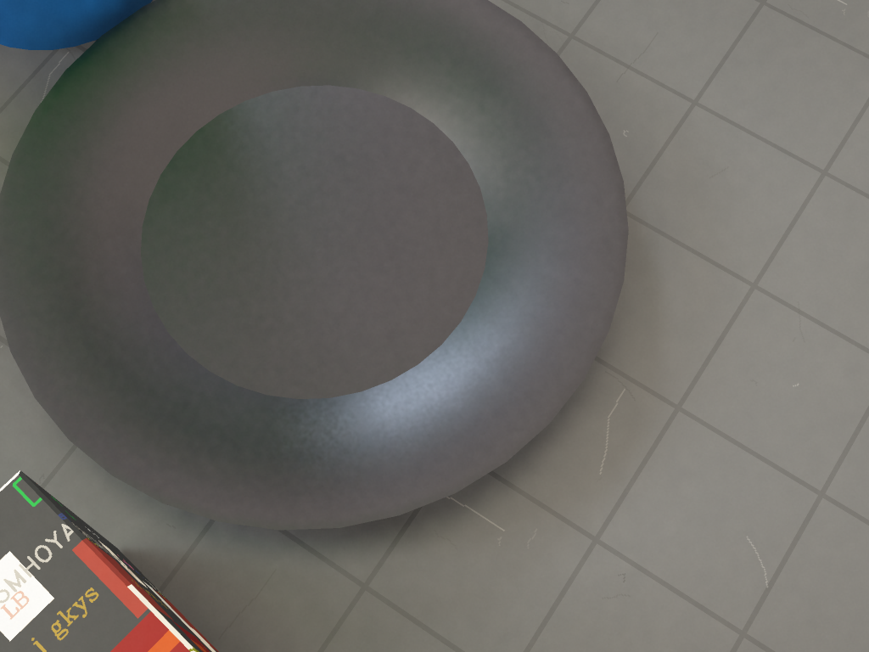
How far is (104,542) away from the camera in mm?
281

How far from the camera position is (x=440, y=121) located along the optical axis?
35.3cm

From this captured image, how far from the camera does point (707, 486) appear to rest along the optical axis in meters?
0.317

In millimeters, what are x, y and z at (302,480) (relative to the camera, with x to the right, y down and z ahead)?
(-33, 39, 306)

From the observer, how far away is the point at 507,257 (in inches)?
13.17

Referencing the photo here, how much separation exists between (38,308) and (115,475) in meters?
0.052

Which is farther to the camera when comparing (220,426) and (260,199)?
(260,199)

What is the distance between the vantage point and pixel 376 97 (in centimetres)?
35.7

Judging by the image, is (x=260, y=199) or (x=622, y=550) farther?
(x=260, y=199)

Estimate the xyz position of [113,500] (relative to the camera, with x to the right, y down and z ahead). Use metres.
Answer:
(-0.083, 0.045, 0.318)

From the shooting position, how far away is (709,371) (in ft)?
1.079

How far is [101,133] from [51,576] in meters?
0.153

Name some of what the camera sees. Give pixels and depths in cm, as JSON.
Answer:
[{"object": "plate", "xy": [310, 252], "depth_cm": 33.9}]

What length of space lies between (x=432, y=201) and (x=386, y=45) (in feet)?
0.165

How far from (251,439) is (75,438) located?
0.044 metres

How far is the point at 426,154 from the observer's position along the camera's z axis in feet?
1.148

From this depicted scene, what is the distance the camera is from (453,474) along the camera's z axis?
0.304 metres

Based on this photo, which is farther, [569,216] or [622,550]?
[569,216]
